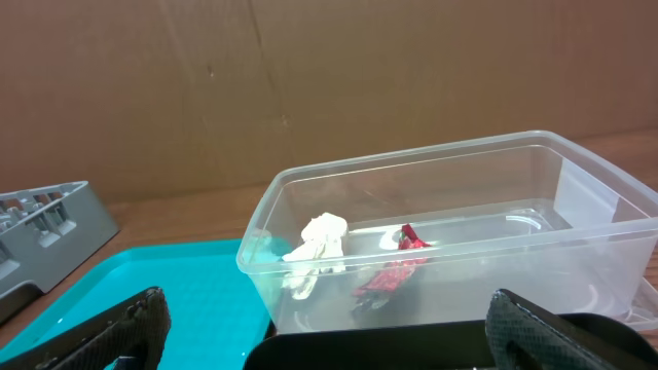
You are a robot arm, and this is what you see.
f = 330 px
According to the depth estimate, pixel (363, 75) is 559 mm from the camera.
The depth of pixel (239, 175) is 671 mm.
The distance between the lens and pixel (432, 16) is 509 mm.
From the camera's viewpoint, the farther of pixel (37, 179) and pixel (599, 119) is pixel (37, 179).
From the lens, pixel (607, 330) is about 223 mm away.
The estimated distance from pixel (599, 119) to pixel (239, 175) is 650 mm.
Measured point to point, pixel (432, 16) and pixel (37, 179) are 877 mm apart.
